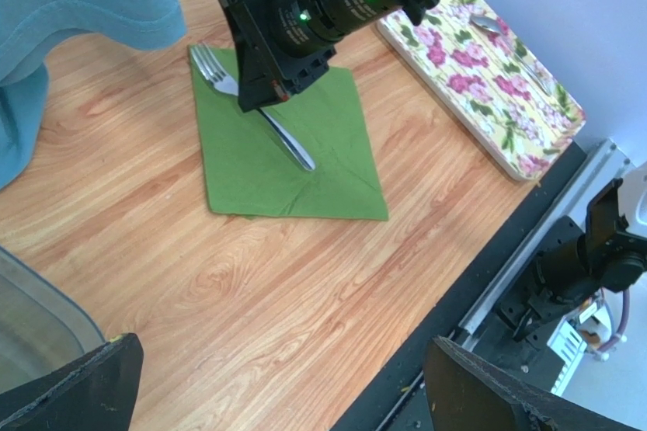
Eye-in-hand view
(1) If the camera stays put, does the fork seen at (220, 78) need to go right or left to end up horizontally centred?
Solution: right
(2) so is the green paper napkin seen at (262, 185) more than 50 cm from the fingertips in a straight line or what? Answer yes or no.
Solution: No.
(3) Tell me if the fork seen at (220, 78) is up or down from the green paper napkin seen at (262, 185) in this photo.
Solution: up
(4) Does a 20 cm forward stroke of the gripper leave the fingertips short of the fork seen at (220, 78)? Answer yes or no.
Solution: Yes.
